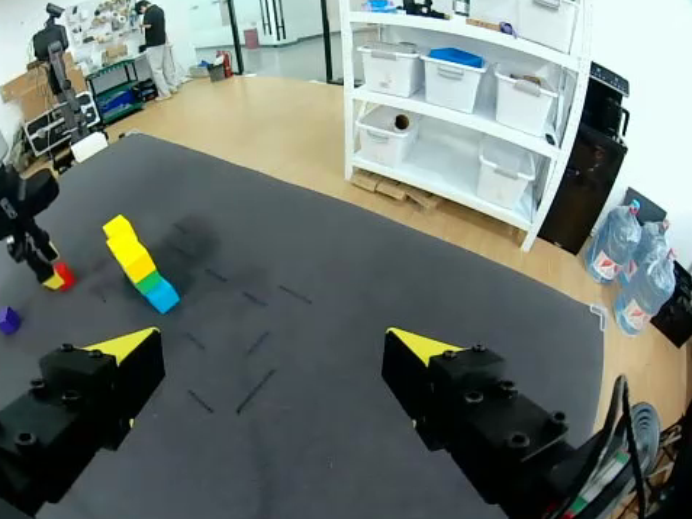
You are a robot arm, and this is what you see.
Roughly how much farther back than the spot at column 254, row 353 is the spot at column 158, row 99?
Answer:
about 2.86 m
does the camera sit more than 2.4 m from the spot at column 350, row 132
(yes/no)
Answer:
no
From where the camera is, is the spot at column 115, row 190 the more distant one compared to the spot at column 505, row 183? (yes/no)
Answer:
no
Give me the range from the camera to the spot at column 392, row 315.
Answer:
about 0.34 m
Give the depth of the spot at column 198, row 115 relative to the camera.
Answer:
about 2.62 m
